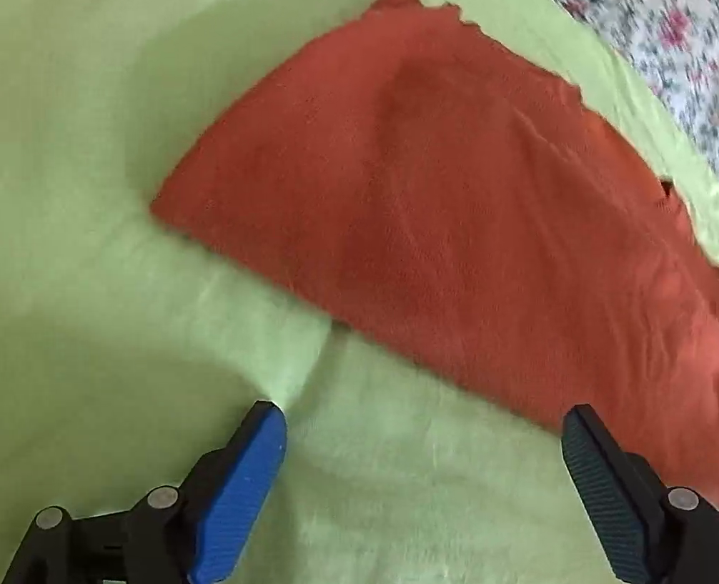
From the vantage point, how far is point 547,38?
0.364 metres

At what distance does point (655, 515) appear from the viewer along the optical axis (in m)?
0.060

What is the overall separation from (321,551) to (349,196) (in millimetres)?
127

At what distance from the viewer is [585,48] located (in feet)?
1.290

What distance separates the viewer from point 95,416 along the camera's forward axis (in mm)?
104

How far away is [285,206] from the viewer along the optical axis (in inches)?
6.30

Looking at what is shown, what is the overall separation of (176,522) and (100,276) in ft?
0.283

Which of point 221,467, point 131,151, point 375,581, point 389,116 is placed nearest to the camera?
point 221,467

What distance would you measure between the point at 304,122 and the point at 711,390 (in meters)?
0.317

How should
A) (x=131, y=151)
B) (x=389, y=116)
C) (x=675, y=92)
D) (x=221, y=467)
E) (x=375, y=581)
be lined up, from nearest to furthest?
(x=221, y=467) < (x=375, y=581) < (x=131, y=151) < (x=389, y=116) < (x=675, y=92)

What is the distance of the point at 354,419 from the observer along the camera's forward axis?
14.0cm

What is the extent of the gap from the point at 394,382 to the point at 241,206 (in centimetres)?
8.4

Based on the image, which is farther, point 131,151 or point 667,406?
point 667,406

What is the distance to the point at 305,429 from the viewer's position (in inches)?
5.18

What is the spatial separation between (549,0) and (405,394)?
48.7cm

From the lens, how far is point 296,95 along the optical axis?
17.9 centimetres

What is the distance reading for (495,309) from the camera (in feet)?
0.580

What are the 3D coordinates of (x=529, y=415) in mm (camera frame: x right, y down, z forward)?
(70, 53, 169)

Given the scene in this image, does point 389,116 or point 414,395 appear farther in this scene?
point 389,116

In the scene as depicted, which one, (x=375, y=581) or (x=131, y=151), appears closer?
(x=375, y=581)

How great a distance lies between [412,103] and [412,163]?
0.139 feet

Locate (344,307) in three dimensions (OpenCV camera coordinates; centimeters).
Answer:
(-0.5, 0.6, 15.7)

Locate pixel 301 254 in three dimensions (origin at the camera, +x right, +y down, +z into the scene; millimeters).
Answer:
(-21, -13, 157)
